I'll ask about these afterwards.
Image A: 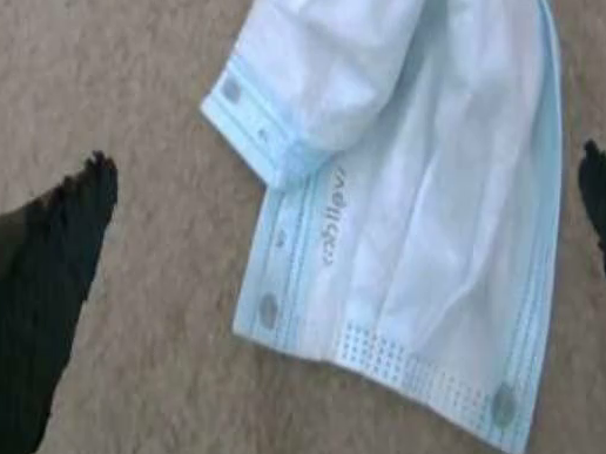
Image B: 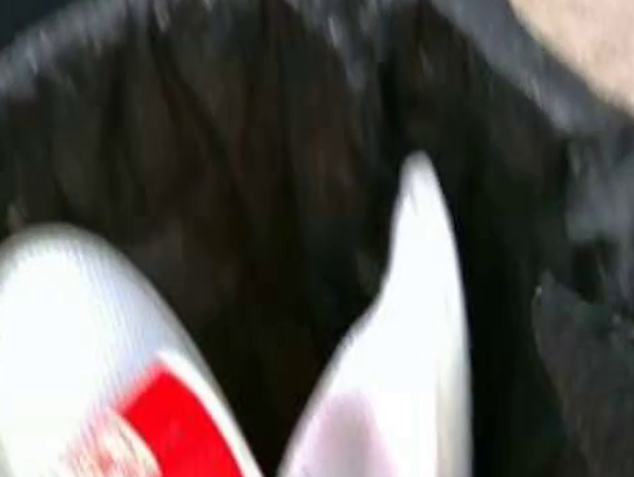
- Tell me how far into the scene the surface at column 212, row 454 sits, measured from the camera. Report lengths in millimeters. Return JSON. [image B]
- {"result_mm": 228}
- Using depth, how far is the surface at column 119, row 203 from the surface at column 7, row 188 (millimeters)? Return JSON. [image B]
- {"result_mm": 44}
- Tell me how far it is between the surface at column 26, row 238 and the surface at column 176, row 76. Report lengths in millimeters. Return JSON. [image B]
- {"result_mm": 74}
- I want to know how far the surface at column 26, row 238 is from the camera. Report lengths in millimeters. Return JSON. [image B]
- {"result_mm": 246}
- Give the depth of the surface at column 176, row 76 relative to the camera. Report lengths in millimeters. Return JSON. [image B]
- {"result_mm": 252}
